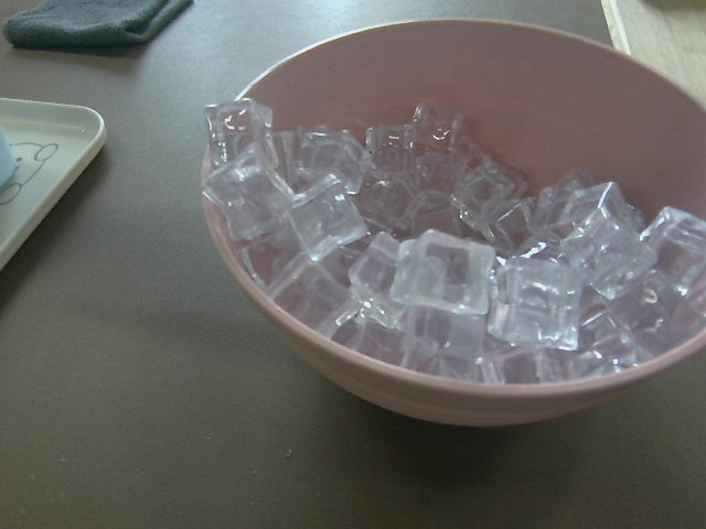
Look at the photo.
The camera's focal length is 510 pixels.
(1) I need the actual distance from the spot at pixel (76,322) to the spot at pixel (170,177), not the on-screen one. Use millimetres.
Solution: 112 mm
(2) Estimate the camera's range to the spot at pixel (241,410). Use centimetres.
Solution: 23.1 cm
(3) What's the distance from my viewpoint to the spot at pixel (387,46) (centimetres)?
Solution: 25.0 cm
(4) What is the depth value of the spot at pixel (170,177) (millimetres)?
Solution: 330 mm
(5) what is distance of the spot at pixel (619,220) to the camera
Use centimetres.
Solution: 18.9 cm
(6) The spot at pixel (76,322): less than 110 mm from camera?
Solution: nope
